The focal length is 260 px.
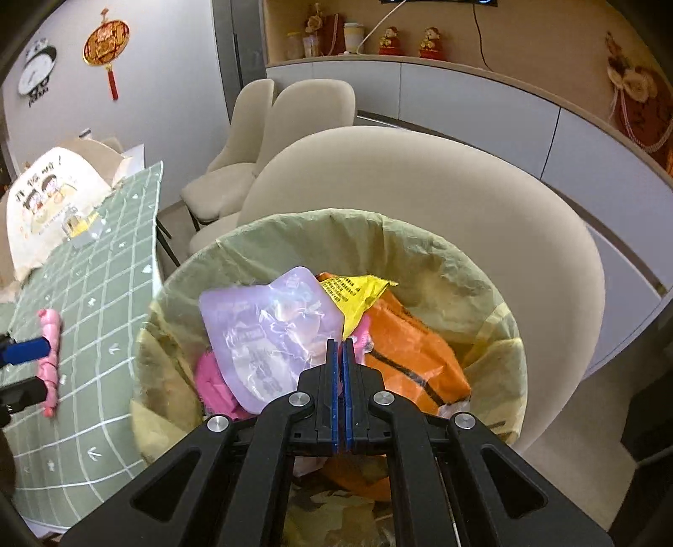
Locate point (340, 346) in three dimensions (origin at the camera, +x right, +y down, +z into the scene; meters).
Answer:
(0.001, 0.029, 0.118)

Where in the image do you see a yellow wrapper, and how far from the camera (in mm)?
(357,294), 141 mm

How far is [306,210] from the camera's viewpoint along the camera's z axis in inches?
8.35

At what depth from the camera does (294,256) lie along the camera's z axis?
20.5 centimetres

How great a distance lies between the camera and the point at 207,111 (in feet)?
4.93

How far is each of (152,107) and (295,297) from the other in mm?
2132

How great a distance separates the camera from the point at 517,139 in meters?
0.39

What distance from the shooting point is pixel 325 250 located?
0.21 meters

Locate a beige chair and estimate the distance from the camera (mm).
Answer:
(483, 202), 158 mm

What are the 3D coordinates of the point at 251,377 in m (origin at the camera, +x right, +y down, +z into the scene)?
(-0.041, 0.045, 0.114)

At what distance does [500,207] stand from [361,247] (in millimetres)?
114

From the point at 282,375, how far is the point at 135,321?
19.4 centimetres

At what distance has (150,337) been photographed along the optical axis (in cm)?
11.0

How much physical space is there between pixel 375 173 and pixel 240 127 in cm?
123.4

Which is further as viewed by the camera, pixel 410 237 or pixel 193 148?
pixel 193 148

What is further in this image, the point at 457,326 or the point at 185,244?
the point at 185,244

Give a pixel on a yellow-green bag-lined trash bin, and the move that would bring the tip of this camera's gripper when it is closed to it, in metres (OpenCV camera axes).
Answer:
(496,294), offset (0.097, -0.029, 0.009)

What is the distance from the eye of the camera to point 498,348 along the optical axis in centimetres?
12.1

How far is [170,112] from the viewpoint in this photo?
1.33 m

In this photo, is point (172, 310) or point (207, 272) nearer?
point (172, 310)

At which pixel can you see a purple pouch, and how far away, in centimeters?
(269, 329), 12.9 centimeters

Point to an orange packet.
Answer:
(412,353)
